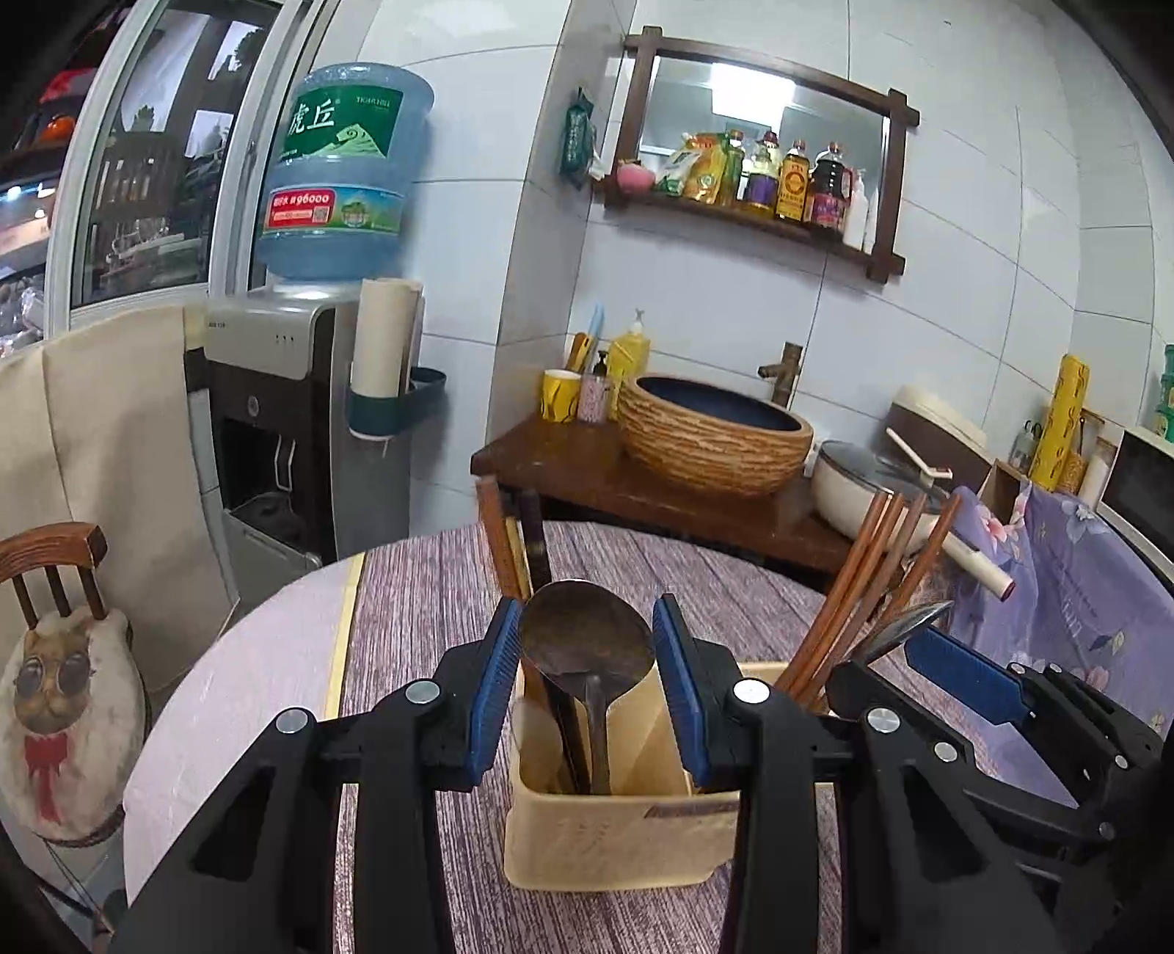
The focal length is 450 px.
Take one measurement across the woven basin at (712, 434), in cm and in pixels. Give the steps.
True size ≈ 35.1 cm
Edges: (615, 411), (802, 468)
Size in the image = sqrt((802 - 615)^2 + (468 - 411)^2) = 195 px
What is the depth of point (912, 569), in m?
0.16
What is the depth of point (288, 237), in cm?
48.5
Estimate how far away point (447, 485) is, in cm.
87.0
